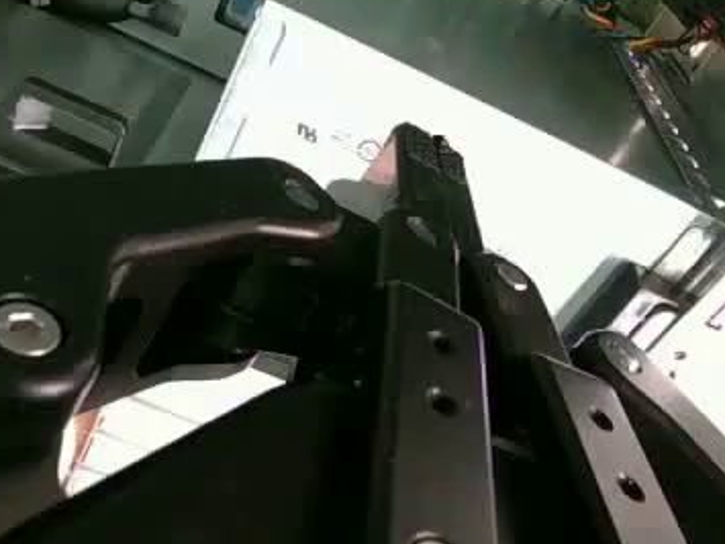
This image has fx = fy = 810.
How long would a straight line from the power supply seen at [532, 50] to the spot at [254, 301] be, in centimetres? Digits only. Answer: 18.1
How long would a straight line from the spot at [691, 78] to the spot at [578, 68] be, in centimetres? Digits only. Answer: 5.9
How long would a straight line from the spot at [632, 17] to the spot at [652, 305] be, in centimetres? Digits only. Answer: 15.2
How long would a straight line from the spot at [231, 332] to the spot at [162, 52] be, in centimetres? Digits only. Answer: 27.6
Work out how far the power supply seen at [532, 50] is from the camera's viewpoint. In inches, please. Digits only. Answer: 10.2
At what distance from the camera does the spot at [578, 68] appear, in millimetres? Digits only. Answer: 270
